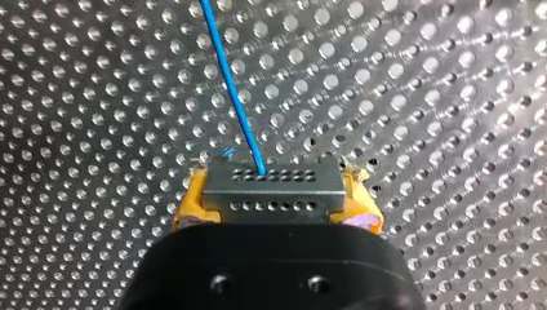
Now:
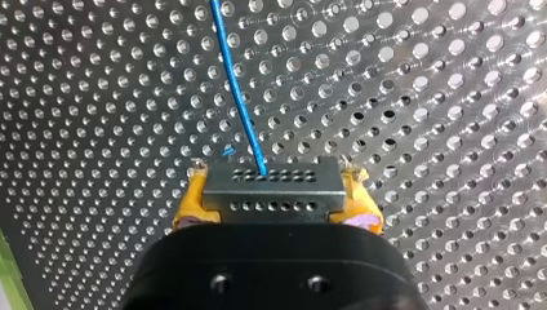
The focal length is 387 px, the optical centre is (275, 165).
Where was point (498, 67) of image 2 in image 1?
[441, 177]
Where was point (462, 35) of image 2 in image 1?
[407, 152]
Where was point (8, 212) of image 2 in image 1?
out of view
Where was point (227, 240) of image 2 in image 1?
on the gripper
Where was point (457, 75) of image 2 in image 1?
[407, 184]
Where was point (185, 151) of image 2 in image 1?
hidden
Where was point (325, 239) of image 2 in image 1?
on the gripper
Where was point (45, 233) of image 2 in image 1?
out of view
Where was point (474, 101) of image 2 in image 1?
[424, 205]
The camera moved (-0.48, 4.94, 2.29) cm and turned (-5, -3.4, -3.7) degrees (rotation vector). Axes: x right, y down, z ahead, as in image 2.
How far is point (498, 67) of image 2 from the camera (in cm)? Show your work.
Match in image 1: (441, 177)
Lens distortion: small
Without the rotation = (441, 177) rotated by (5, 3.4, 3.7) degrees = (469, 155)
Parallax in y = 155 - 67 = 88 px
Pixels from centre = 155 - 165 = -10 px
Depth = (focal length * move down - pixels from centre * move ahead) / parallax = (387 * 4.94 - (-10) * 2.29) / 88 = (1911.78 - (-22.9)) / 88 = 1934.68 / 88 = 22.0 cm
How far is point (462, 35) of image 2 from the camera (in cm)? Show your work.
Match in image 1: (407, 152)
Lens distortion: small
Without the rotation = (407, 152) rotated by (5, 3.4, 3.7) degrees = (436, 127)
Parallax in y = 127 - 35 = 92 px
Pixels from centre = 127 - 165 = -38 px
Depth = (focal length * move down - pixels from centre * move ahead) / parallax = (387 * 4.94 - (-38) * 2.29) / 92 = (1911.78 - (-87.02)) / 92 = 1998.8 / 92 = 21.7 cm
